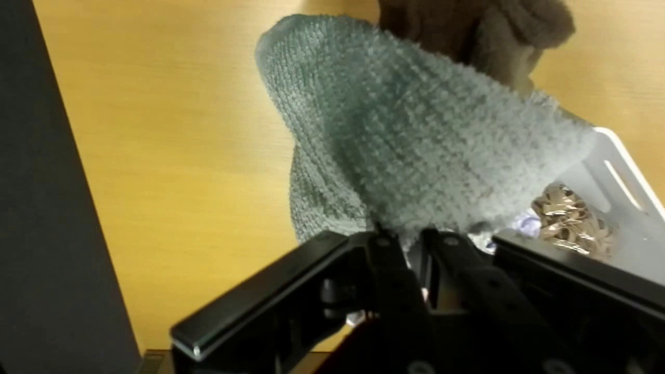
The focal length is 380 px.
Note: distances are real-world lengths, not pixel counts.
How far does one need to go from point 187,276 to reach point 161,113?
31.7 centimetres

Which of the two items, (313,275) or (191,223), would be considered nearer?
(313,275)

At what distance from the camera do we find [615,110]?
524 mm

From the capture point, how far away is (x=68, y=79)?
524 mm

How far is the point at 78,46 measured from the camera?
1.642 feet

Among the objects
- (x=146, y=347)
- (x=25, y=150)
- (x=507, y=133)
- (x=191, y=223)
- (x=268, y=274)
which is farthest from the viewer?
(x=25, y=150)

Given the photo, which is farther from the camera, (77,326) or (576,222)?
(77,326)

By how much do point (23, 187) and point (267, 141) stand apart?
1.45 metres

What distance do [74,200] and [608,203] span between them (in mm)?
1728

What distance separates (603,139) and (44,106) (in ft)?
5.25

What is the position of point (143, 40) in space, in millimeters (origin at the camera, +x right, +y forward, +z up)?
(-246, 494, 191)

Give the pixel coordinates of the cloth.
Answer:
[415,130]

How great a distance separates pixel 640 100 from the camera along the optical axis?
0.52m

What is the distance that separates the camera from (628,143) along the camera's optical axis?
1.797 ft

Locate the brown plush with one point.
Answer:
(499, 47)

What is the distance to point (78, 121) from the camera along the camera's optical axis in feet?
1.82

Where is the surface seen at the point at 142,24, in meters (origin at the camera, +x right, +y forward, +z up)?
(-0.242, 0.484, 0.208)

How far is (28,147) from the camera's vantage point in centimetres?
140.8

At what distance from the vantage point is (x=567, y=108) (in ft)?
1.72
